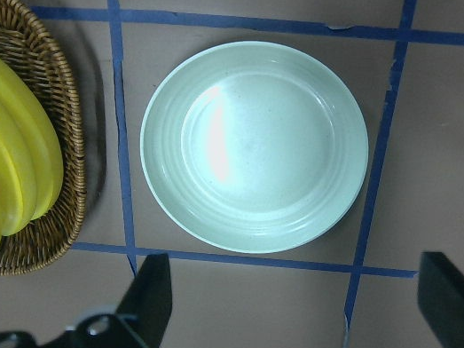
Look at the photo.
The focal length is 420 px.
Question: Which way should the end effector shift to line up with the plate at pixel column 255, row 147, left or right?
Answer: Measured against the claw, the plate at pixel column 255, row 147 lies left.

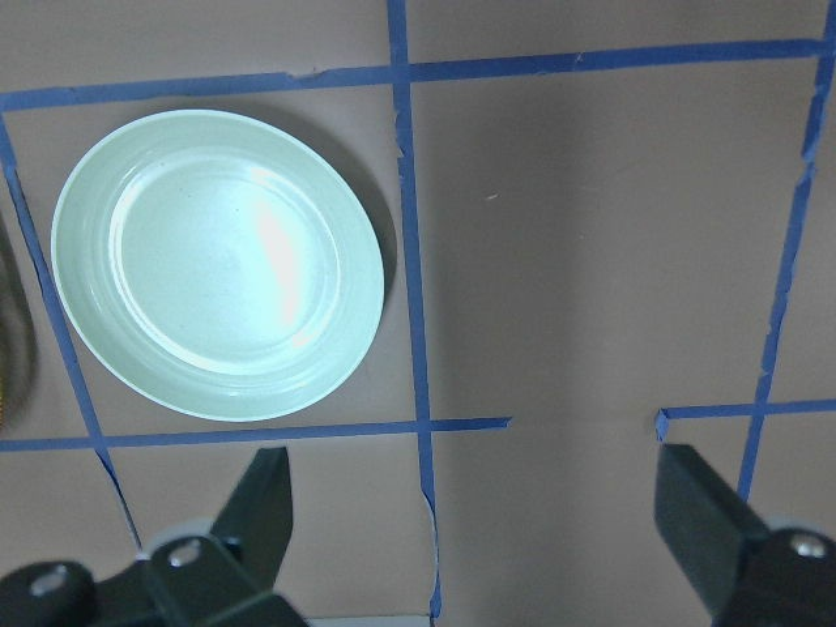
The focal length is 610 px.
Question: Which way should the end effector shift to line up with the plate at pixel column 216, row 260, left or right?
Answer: Measured against the claw, the plate at pixel column 216, row 260 lies left.

